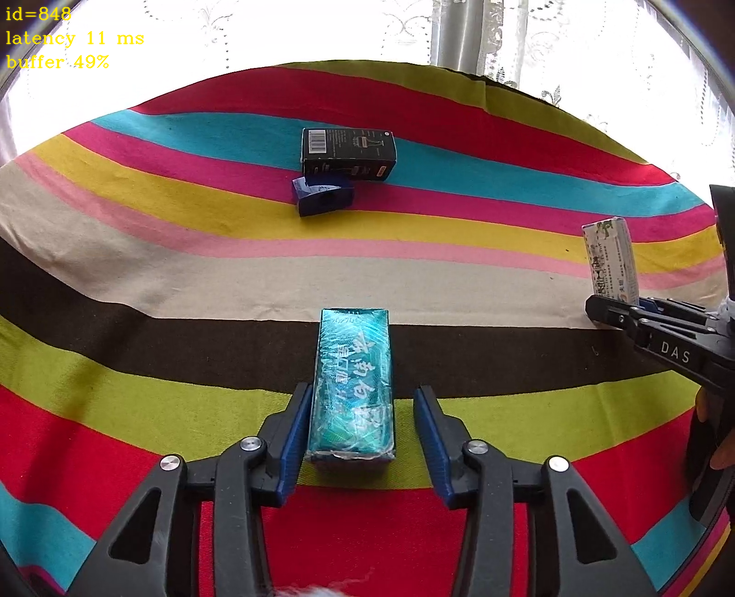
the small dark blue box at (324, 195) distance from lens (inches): 9
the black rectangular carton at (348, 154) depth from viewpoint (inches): 8
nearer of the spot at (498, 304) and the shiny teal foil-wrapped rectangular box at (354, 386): shiny teal foil-wrapped rectangular box at (354, 386)
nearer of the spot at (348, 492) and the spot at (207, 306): spot at (348, 492)
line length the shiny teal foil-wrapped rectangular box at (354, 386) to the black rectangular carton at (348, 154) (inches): 8
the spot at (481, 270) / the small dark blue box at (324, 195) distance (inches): 5
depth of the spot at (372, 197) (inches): 10
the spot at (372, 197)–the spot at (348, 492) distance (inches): 9
